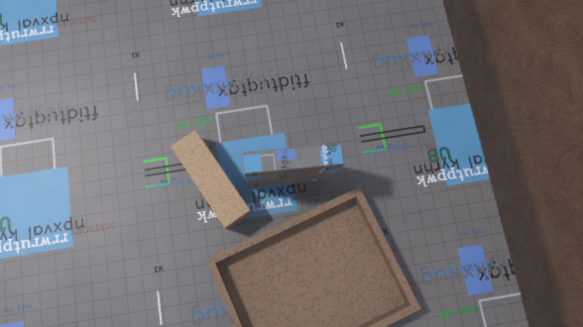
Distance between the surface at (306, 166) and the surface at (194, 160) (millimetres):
132
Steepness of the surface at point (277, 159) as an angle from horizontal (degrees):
0
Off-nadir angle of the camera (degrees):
9
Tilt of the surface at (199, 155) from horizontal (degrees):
0
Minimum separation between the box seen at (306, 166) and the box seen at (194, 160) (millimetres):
12
